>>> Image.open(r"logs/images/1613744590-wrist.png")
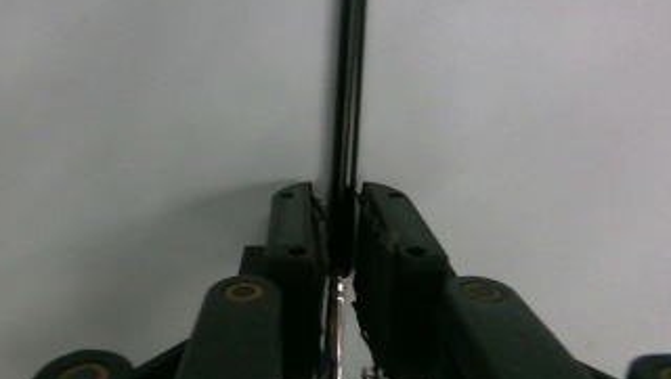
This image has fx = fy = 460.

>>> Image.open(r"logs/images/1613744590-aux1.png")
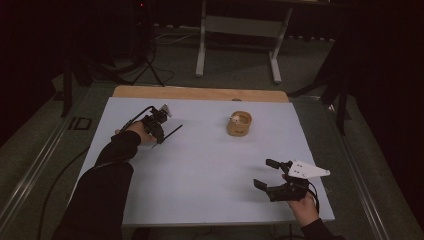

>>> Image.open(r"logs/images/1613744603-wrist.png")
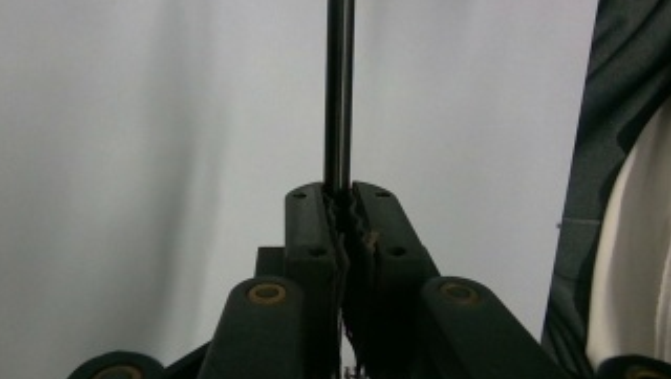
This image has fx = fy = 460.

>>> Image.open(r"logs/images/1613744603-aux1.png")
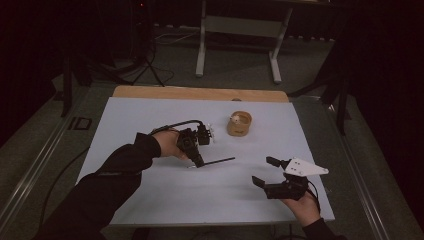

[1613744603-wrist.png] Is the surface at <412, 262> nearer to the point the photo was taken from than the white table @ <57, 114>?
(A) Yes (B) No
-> A
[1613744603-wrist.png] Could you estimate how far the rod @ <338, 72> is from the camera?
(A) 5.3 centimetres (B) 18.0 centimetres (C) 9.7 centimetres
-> C
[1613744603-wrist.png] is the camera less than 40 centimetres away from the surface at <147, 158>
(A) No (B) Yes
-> B
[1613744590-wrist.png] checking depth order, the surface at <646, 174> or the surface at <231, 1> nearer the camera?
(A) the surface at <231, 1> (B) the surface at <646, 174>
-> A
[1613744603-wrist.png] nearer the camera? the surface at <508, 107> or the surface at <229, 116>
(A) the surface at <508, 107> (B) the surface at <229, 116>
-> B
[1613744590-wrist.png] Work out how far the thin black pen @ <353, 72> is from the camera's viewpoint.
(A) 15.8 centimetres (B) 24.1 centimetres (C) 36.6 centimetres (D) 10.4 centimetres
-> D
